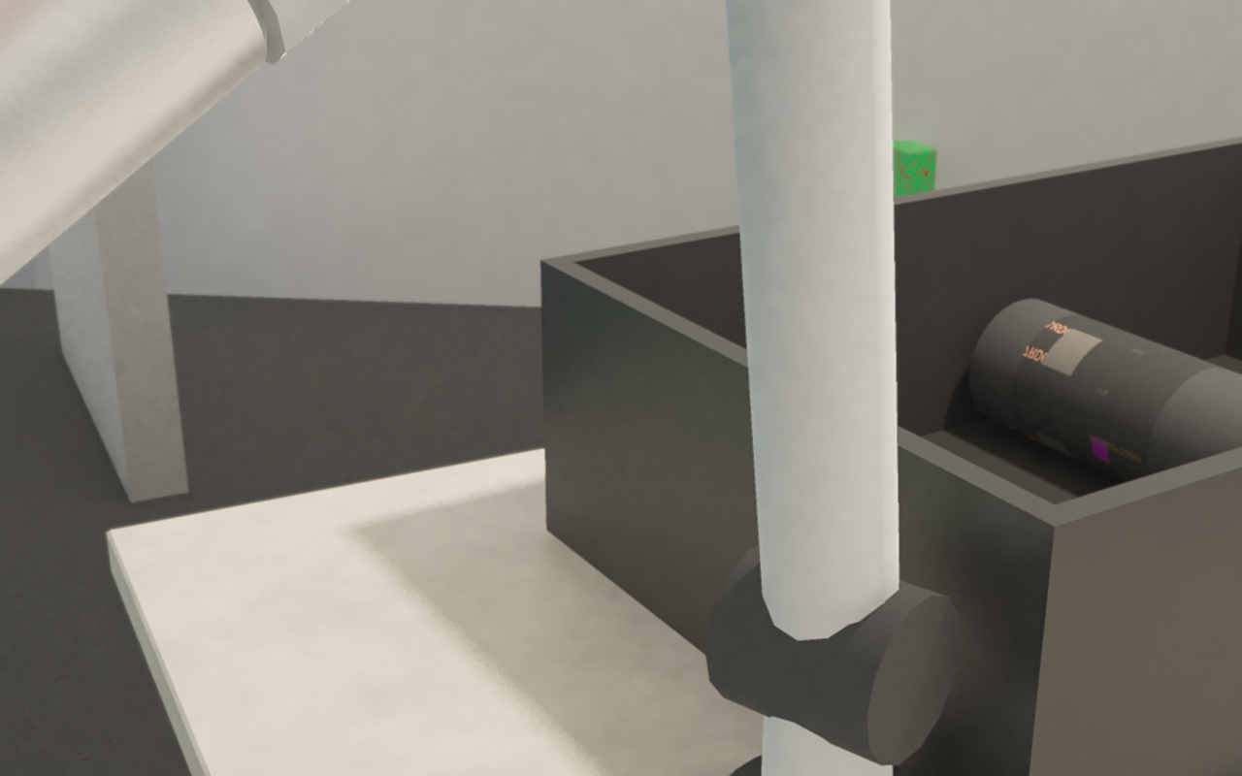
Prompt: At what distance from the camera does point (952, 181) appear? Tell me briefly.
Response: Around 334.7 cm.

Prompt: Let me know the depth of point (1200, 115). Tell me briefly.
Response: Point (1200, 115) sits about 324.0 cm away.

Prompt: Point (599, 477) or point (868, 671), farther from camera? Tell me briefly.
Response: Point (599, 477) is the farther one.

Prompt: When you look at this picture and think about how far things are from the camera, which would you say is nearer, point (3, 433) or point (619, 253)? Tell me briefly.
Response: Point (619, 253).

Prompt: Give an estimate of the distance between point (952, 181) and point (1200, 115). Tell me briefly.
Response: I'd say 49.3 cm.

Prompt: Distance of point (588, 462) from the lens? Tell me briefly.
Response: 92.9 cm.

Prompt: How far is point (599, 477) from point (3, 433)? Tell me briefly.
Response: That's roughly 226.3 cm.

